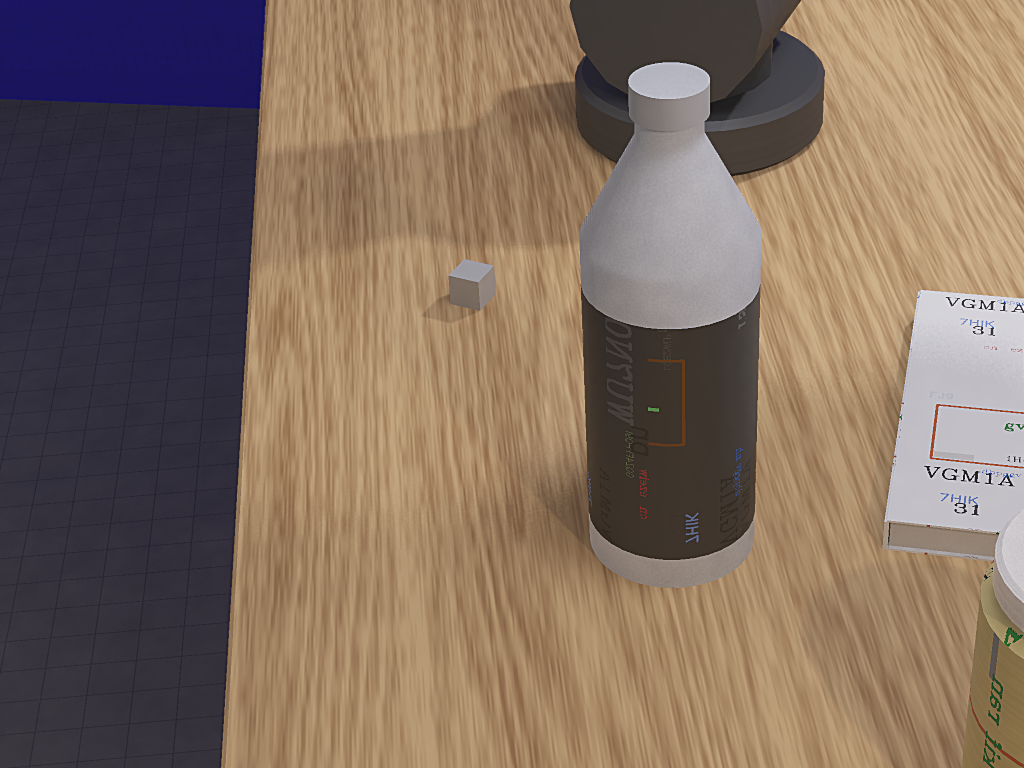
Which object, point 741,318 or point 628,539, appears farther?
point 628,539

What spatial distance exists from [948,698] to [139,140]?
102.47 inches

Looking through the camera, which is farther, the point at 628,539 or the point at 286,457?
the point at 286,457

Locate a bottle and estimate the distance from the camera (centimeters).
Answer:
[671, 345], 76.9 centimeters

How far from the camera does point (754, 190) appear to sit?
3.623ft

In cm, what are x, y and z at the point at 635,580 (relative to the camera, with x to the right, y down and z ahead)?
(5.1, 8.1, 84.1)

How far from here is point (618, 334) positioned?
0.775m

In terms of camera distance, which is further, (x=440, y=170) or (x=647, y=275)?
(x=440, y=170)

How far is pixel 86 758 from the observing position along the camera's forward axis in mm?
2093

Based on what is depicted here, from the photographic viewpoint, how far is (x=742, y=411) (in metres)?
0.802

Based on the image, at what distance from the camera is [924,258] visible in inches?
40.88

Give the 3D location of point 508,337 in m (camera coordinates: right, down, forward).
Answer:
(-0.002, -0.023, 0.997)

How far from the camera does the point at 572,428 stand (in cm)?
93.3

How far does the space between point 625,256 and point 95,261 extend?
225.4 centimetres

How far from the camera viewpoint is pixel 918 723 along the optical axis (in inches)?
30.19

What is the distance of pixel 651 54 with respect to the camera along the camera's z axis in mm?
1092

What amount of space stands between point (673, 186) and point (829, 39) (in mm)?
542

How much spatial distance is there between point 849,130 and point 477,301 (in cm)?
27.2
